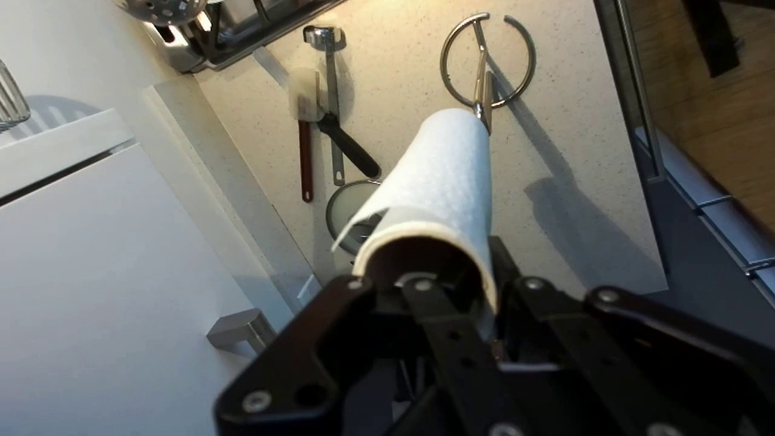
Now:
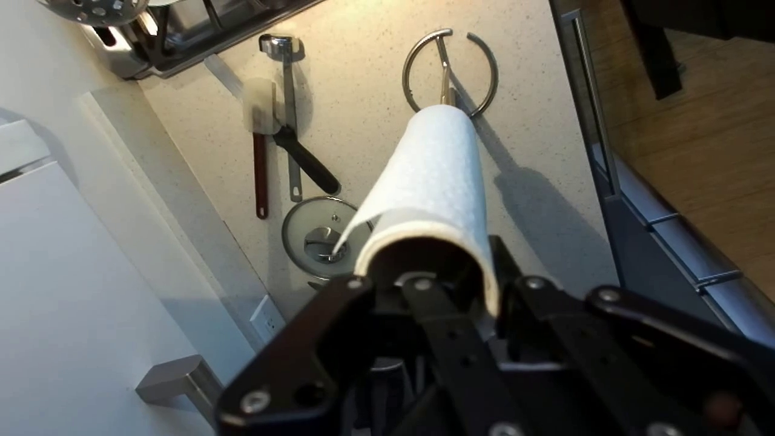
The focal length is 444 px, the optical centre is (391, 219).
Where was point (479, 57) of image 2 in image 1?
[517, 39]
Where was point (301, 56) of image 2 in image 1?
[343, 45]
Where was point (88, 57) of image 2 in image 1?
[151, 54]
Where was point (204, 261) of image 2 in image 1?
[255, 241]
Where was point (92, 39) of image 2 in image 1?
[154, 36]
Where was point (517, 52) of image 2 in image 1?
[555, 34]
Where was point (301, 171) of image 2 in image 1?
[344, 156]
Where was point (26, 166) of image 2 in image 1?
[115, 147]
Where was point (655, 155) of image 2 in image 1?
[709, 136]
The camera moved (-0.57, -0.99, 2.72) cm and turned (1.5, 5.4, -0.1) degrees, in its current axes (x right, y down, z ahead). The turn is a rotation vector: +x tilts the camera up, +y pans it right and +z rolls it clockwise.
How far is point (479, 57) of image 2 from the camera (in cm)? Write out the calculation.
Match in image 1: (517, 39)
Lens distortion: small
Corrected for the turn = (517, 39) rotated by (-1.5, -5.4, 0.1) degrees = (472, 56)
Shift in x = 472 − 479 = -7 px, too small to triangulate
Depth by eye ≈ 63.9 cm
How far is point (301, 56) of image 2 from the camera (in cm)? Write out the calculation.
Match in image 1: (343, 45)
Lens distortion: small
Corrected for the turn = (343, 45) rotated by (-1.5, -5.4, 0.1) degrees = (301, 56)
Shift in x = 301 − 301 = 0 px, too small to triangulate
Depth by eye ≈ 66.5 cm
